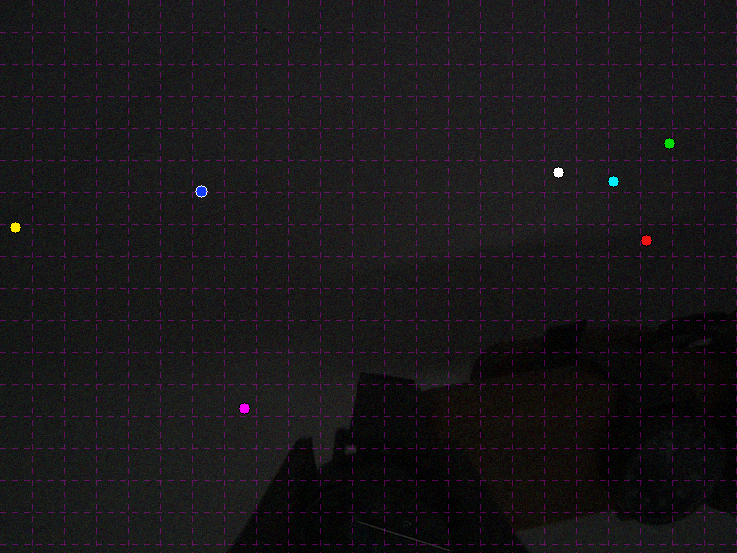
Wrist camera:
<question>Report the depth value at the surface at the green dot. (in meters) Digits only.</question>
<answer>0.211</answer>
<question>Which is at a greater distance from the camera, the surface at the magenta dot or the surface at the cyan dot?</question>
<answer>surface at the cyan dot</answer>
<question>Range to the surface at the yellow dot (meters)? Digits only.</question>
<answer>0.170</answer>
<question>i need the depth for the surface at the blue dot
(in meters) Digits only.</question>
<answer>0.181</answer>
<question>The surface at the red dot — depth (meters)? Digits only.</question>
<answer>0.205</answer>
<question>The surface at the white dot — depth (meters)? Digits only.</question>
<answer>0.202</answer>
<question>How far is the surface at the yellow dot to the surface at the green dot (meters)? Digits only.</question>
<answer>0.406</answer>
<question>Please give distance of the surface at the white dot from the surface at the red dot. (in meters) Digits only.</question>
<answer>0.073</answer>
